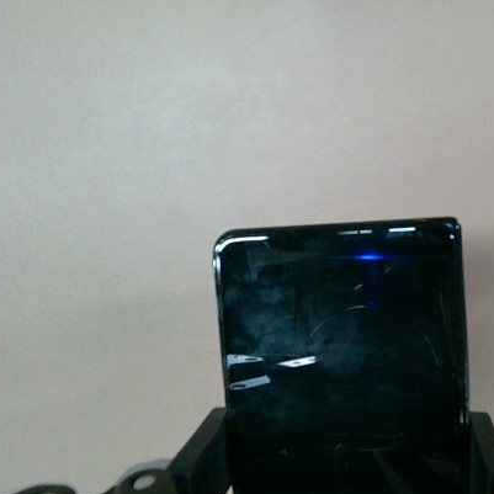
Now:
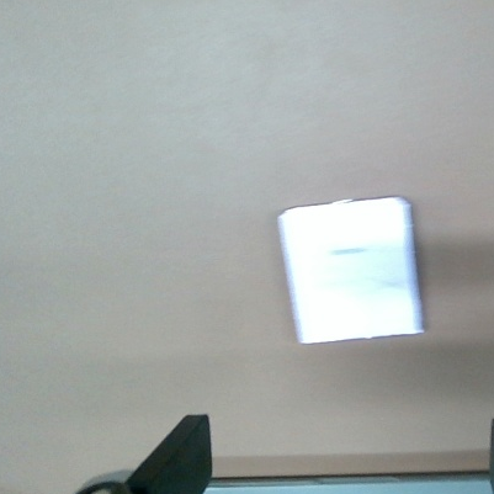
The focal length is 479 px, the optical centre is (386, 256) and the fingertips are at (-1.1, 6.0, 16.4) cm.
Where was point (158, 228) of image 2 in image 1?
[138, 291]
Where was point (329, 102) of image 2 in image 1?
[289, 148]
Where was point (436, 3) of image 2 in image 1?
[373, 45]
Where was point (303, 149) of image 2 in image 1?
[270, 195]
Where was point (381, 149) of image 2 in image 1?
[346, 184]
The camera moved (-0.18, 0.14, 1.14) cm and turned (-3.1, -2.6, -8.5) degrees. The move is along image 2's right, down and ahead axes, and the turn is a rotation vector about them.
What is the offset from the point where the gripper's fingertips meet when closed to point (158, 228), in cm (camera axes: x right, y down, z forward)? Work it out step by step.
Match in image 1: (138, 291)
Lens distortion: small
With the camera's turn undone = (138, 291) rotated by (3.1, 2.6, 8.5) degrees = (165, 230)
Parallax in x = 165 - 158 = 7 px, too small to triangulate
Depth by eye ≈ 30.0 cm
Right of the camera = (x - centre x) · depth / focal length = (158 - 386) · 30.0 / 479 = -14.3 cm
Down from the camera = (y - centre y) · depth / focal length = (228 - 256) · 30.0 / 479 = -1.8 cm
From the fingertips = (right, down, depth) - fingertips = (-14.3, -1.8, 30.0) - (-1.1, 6.0, 16.4) = (-13.2, -7.8, 13.6) cm
Between the fingers? no
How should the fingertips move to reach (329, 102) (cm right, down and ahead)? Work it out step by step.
Match in image 1: (289, 148)
Lens distortion: small
With the camera's turn undone = (289, 148) rotated by (3.1, 2.6, 8.5) degrees = (329, 110)
Parallax in y = 110 - 102 = 8 px, too small to triangulate
Depth by eye ≈ 28.4 cm
Right of the camera = (x - centre x) · depth / focal length = (329 - 386) · 28.4 / 479 = -3.4 cm
Down from the camera = (y - centre y) · depth / focal length = (102 - 256) · 28.4 / 479 = -9.1 cm
From the fingertips = (right, down, depth) - fingertips = (-3.4, -9.1, 28.4) - (-1.1, 6.0, 16.4) = (-2.3, -15.1, 12.0) cm
Between the fingers? no
